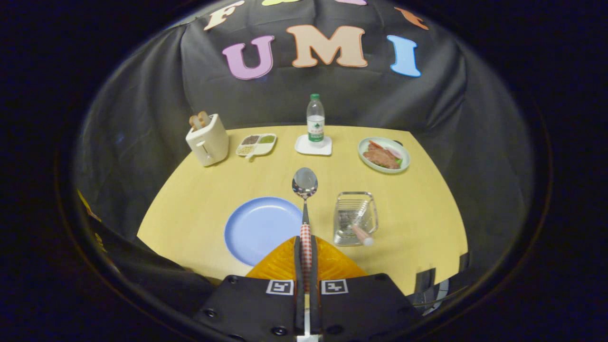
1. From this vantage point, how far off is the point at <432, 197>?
14.7 in
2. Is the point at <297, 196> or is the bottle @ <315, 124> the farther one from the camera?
the bottle @ <315, 124>
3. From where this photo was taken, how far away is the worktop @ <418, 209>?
13.9 in
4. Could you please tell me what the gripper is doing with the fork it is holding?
The gripper is actually holding a spoon rather than a fork.
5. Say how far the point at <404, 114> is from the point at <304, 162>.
24.9 in
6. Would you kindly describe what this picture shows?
A fisheye view shows a gripper holding a spoon over a light wooden table set with a toaster, a bottle, dishes and a plate, with colorful letters on a dark backdrop behind it.
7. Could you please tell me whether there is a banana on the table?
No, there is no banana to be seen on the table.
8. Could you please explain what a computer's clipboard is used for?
The clipboard temporarily stores copied or cut content so that it can be pasted elsewhere.
